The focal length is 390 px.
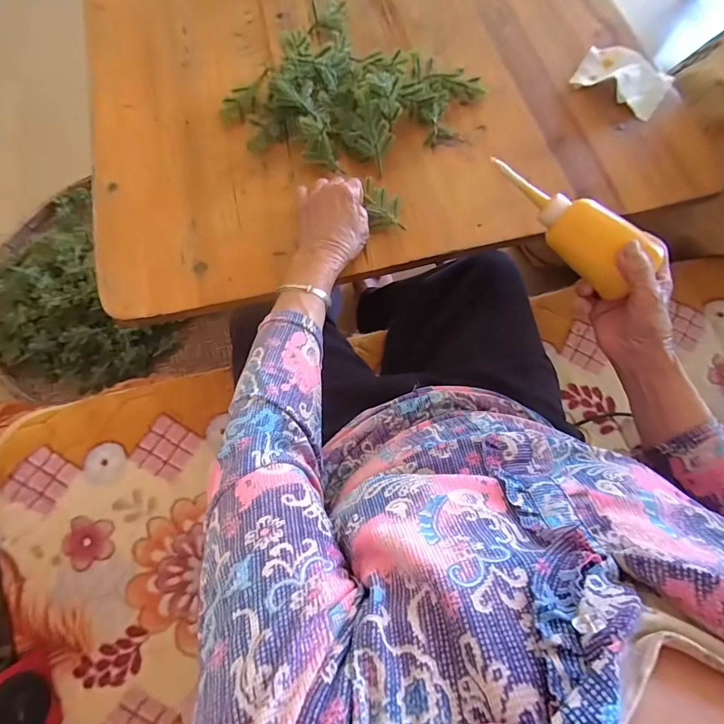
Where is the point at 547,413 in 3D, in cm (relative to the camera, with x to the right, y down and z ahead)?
(22.6, 6.3, 48.0)

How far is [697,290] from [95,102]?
0.889 m

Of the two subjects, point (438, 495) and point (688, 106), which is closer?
point (438, 495)

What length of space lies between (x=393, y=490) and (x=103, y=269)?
0.401m

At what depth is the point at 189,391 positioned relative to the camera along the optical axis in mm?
560

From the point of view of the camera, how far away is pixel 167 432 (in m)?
0.540

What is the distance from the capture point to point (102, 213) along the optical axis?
0.458m

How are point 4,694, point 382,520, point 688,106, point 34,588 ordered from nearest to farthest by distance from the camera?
1. point 382,520
2. point 4,694
3. point 34,588
4. point 688,106

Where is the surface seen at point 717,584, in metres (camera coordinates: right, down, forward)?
(0.143, 0.090, 0.159)

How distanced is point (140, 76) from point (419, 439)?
0.589 m

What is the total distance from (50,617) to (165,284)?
44.0 centimetres

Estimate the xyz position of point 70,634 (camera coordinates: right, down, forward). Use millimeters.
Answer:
(-365, 341, 492)

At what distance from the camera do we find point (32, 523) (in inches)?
19.56

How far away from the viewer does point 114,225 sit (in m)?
0.452

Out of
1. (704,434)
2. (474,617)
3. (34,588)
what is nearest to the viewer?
(474,617)

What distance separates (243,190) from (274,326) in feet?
0.748

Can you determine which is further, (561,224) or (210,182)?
(210,182)

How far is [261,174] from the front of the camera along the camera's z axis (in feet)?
1.590

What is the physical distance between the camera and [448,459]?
0.302 meters

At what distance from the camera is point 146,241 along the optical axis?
0.452 m

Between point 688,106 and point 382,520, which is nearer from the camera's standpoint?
point 382,520

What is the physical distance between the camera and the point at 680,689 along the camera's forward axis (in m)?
0.149

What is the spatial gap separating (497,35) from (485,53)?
0.039 metres
